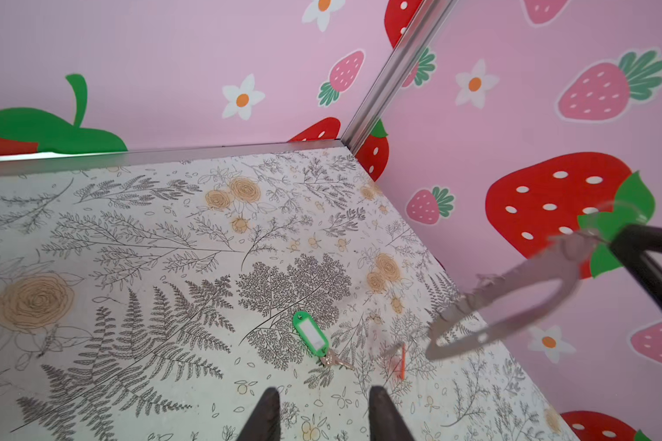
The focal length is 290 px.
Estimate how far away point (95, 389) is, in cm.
19.9
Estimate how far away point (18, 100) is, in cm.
24.6
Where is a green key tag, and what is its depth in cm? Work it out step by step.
Location: (314, 338)
Opposite edges: (296, 312), (325, 354)
Size in the image = sqrt((325 - 296)**2 + (354 - 312)**2) = 51 px
Real size ~ 4.9 cm
Depth = focal length * real size / size in the image = 290 * 4.9 / 51 = 27.9 cm
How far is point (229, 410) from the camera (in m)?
0.230
